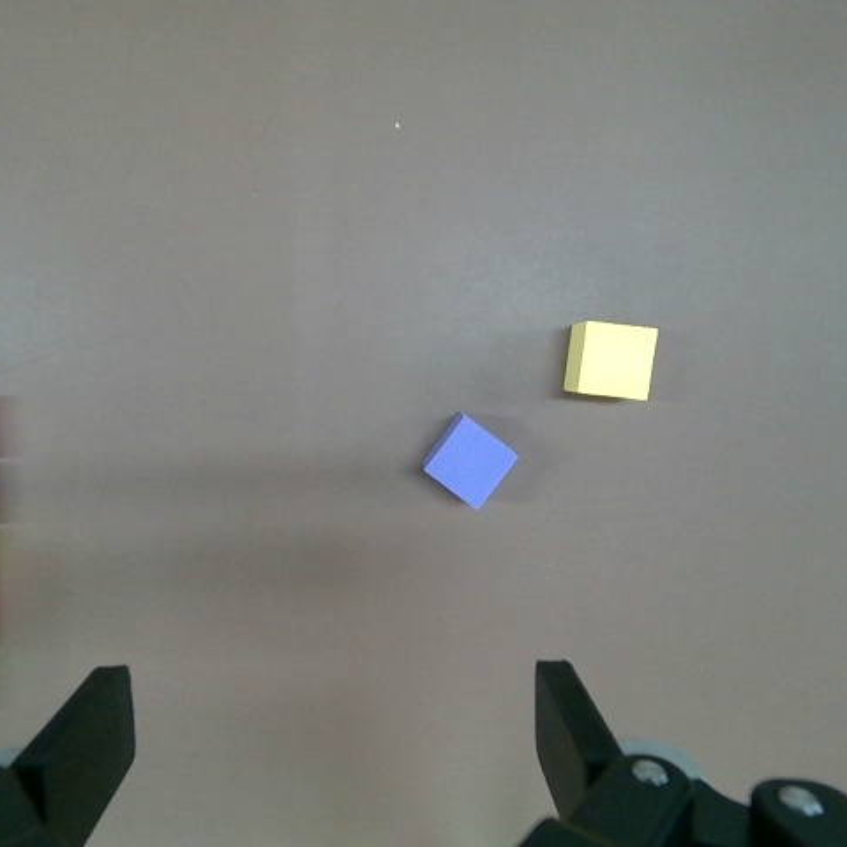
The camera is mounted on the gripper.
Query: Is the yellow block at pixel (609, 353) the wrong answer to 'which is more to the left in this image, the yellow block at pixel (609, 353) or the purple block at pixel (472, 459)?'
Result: Yes.
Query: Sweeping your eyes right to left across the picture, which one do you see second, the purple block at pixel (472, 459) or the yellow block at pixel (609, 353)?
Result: The purple block.
